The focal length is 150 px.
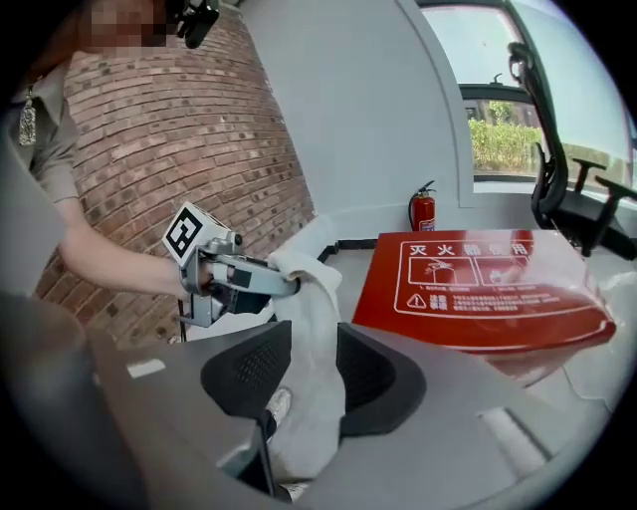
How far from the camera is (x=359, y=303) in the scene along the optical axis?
0.17m

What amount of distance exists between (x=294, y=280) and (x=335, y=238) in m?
1.16

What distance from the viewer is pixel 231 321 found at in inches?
24.52

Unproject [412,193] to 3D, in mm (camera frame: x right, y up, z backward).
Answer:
(624, 362, -834)

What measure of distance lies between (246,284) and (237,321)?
647 millimetres

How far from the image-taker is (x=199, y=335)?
49.7cm

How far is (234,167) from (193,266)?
0.73 metres

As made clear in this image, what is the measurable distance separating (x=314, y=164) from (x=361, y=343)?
1192mm

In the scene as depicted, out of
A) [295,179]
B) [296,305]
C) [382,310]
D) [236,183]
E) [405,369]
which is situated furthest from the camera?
[295,179]

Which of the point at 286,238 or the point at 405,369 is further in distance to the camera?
the point at 286,238

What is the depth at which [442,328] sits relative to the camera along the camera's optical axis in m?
0.11

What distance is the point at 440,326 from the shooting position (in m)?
0.11

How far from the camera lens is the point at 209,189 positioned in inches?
22.44

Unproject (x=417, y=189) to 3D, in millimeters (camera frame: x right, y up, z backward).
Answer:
(644, 380, -804)

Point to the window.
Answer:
[508,130]

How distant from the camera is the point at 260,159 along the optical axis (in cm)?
79.2

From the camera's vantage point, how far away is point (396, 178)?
835mm

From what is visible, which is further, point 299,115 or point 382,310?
point 299,115
